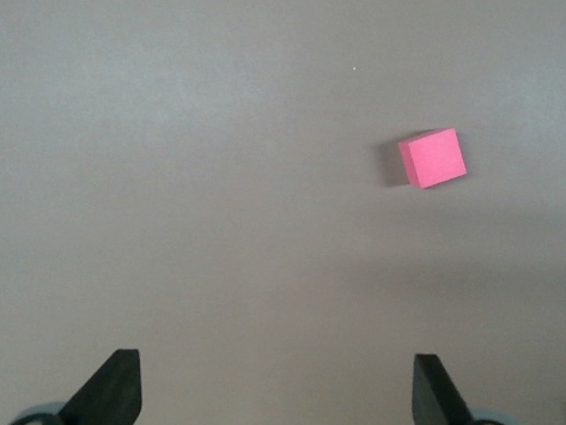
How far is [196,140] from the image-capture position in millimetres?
628

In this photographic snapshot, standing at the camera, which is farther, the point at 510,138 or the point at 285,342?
the point at 285,342

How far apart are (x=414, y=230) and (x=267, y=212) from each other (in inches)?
8.06

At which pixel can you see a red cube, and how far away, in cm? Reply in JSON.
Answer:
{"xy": [433, 158], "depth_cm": 56.1}

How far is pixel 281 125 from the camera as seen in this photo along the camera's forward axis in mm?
620

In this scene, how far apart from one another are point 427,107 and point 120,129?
0.413 m

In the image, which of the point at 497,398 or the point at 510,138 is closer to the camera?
the point at 510,138

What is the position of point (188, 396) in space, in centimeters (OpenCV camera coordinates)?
(-13.7, 27.0, 68.8)

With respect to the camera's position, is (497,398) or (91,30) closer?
(91,30)

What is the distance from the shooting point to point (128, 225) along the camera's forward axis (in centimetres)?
65.1

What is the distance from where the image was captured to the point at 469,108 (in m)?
0.604

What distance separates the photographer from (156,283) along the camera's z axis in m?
0.663

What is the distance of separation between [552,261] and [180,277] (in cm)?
52.3

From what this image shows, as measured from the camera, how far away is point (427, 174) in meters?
0.564

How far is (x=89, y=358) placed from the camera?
0.686 meters

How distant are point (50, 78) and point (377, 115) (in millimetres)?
437

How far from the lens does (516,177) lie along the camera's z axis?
61.6 cm

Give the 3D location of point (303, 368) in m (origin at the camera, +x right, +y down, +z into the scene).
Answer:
(0.030, 0.225, 0.673)
